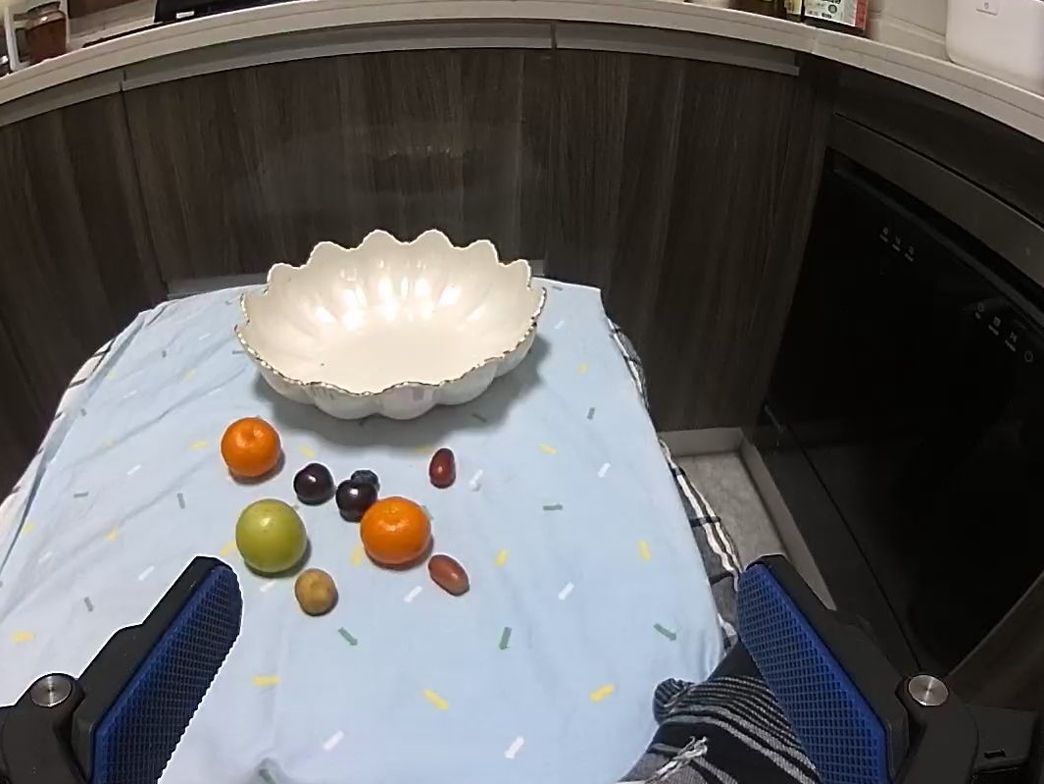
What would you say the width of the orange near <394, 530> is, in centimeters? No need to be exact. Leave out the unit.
5
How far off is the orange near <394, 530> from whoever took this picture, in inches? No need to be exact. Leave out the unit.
15
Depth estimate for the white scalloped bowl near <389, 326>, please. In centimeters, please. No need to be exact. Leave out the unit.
62
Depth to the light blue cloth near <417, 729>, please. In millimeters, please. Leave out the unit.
287
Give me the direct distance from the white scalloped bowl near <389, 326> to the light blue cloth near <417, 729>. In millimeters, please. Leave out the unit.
420
